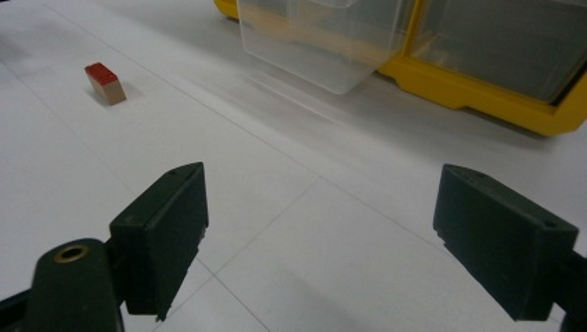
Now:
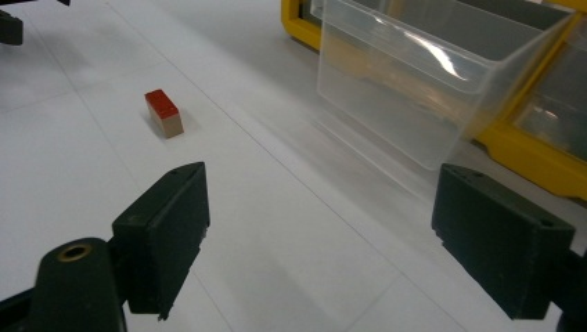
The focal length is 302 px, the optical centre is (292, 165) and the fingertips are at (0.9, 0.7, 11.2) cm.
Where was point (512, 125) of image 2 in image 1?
[411, 56]
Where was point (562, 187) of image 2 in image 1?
[455, 100]
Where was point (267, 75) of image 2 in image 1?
[204, 49]
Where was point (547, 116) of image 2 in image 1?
[435, 45]
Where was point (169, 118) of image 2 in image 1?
[109, 84]
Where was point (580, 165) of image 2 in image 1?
[465, 80]
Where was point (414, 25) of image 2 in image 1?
out of view
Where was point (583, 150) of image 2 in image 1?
[466, 68]
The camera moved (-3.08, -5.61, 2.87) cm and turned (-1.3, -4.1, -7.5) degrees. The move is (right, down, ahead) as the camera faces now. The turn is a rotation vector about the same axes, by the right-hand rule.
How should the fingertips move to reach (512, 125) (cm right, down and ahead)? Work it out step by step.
In image 1: (411, 56)
Lens distortion: small
Without the rotation = (411, 56) rotated by (1.3, 4.1, 7.5) degrees = (452, 63)
Shift in y = 63 - 125 = -62 px
Pixels from centre = 63 - 165 = -102 px
Depth = (focal length * move down - pixels from centre * move ahead) / shift = (302 * (-5.61) - (-102) * 2.87) / (-62) = (-1694.22 - (-292.74)) / (-62) = -1401.48 / (-62) = 22.6 cm
Right of the camera: about 16.6 cm
Down from the camera: about -3.1 cm
From the fingertips = (right, down, depth) - fingertips = (16.6, -3.1, 22.6) - (0.9, 0.7, 11.2) = (15.7, -3.8, 11.4) cm
Would closing now pinch that exact spot? no
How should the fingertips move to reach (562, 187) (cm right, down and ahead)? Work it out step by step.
In image 1: (455, 100)
Lens distortion: small
Without the rotation = (455, 100) rotated by (1.3, 4.1, 7.5) degrees = (493, 114)
Shift in y = 114 - 187 = -73 px
Pixels from centre = 114 - 165 = -51 px
Depth = (focal length * move down - pixels from centre * move ahead) / shift = (302 * (-5.61) - (-51) * 2.87) / (-73) = (-1694.22 - (-146.37)) / (-73) = -1547.85 / (-73) = 21.2 cm
Right of the camera: about 19.2 cm
Down from the camera: about 1.5 cm
From the fingertips = (right, down, depth) - fingertips = (19.2, 1.5, 21.2) - (0.9, 0.7, 11.2) = (18.3, 0.8, 10.0) cm
Would closing now pinch that exact spot? no
